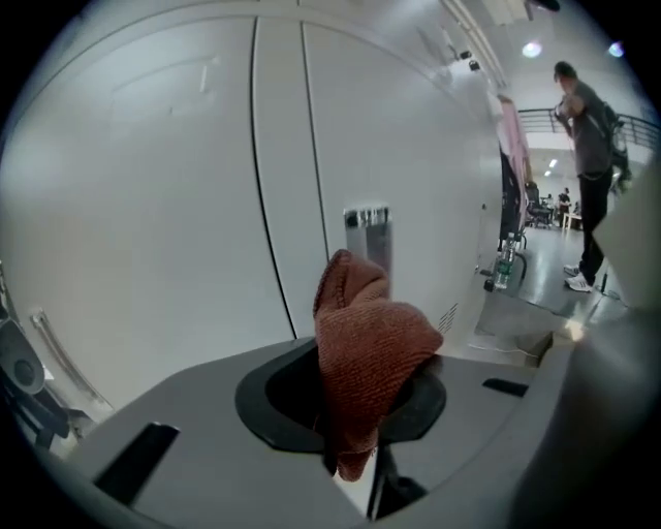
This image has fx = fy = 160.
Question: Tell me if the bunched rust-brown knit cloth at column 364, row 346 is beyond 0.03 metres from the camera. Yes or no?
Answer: yes

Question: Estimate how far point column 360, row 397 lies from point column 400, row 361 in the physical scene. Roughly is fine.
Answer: ~0.03 metres

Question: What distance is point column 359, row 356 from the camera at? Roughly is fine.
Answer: ~0.07 metres

